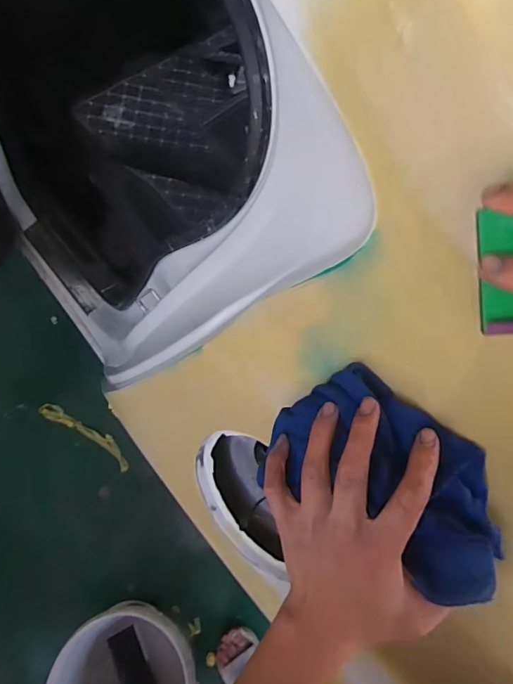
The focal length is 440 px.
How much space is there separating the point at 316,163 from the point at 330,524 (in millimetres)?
279

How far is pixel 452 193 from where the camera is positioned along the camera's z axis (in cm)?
27.6

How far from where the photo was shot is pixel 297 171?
0.376 metres

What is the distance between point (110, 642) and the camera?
3.308ft

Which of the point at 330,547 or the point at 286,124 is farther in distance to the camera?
the point at 286,124

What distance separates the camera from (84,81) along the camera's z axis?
114.7 cm

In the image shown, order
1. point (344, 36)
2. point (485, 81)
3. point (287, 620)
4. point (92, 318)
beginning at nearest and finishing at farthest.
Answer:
point (485, 81) < point (344, 36) < point (287, 620) < point (92, 318)

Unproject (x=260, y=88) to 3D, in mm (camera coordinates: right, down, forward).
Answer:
(3, -215, 380)

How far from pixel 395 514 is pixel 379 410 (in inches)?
2.84

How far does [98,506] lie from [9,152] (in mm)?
1256

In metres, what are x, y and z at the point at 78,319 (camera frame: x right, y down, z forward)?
(-0.508, -0.063, 1.252)

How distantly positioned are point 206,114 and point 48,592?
1.636 meters

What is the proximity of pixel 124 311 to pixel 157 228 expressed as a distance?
0.689ft

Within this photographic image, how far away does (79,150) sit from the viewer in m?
1.114

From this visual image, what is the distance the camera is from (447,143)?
26.8 centimetres

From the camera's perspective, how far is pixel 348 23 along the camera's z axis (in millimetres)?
273

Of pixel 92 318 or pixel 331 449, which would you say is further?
pixel 92 318

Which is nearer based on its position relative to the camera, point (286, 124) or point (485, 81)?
point (485, 81)

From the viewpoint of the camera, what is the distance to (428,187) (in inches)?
11.10

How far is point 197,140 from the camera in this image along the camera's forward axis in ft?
3.500

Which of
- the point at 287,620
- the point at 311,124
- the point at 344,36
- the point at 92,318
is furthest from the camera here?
the point at 92,318

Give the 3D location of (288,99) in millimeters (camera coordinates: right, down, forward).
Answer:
(25, -192, 356)

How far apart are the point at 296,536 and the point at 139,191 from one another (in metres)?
0.937
